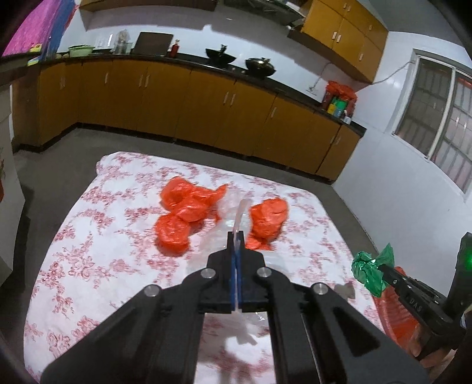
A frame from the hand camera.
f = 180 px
Does the knotted red plastic bag at <173, 231> surpass 4 inches in width?
(a) No
(b) Yes
a
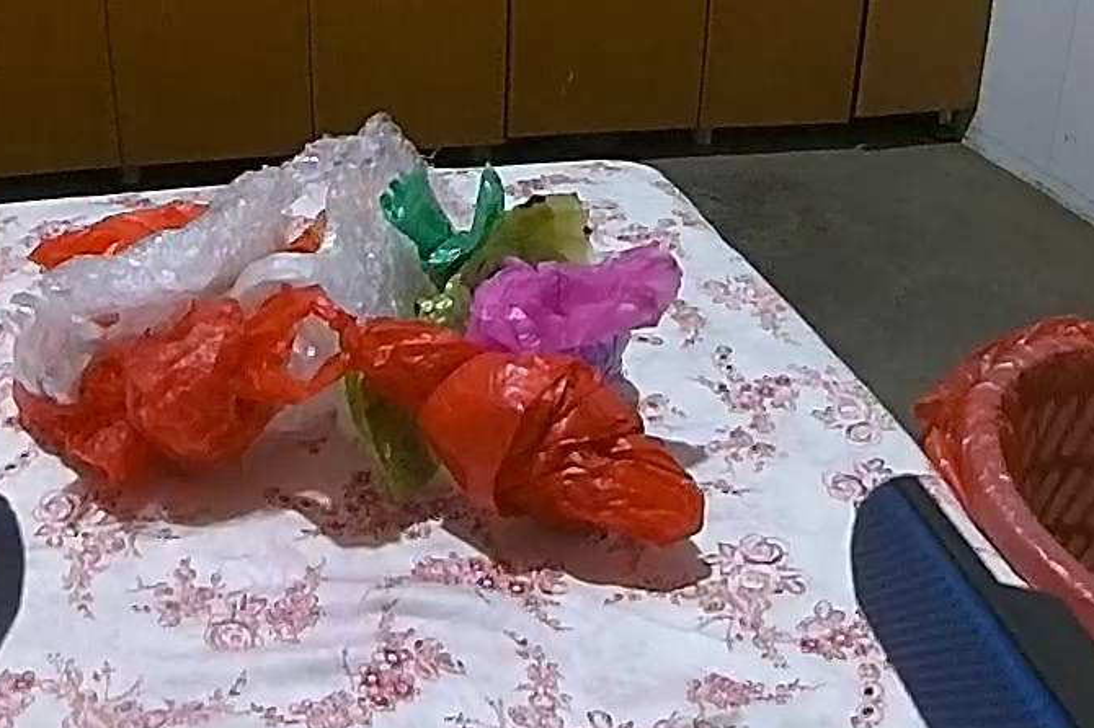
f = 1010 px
Does the orange plastic bag at <534, 436> surpass 1.3 inches in width?
(a) Yes
(b) No
a
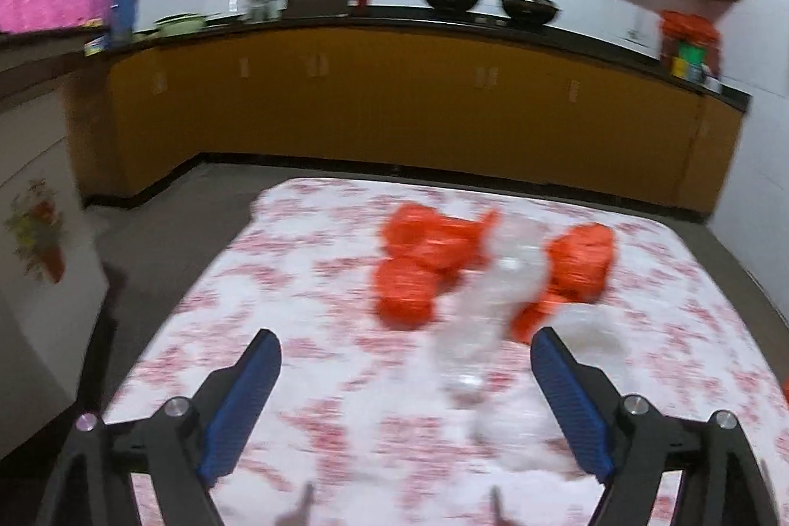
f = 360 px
Does the orange bag at <404, 287> surpass 4 inches in width?
(a) No
(b) Yes
a
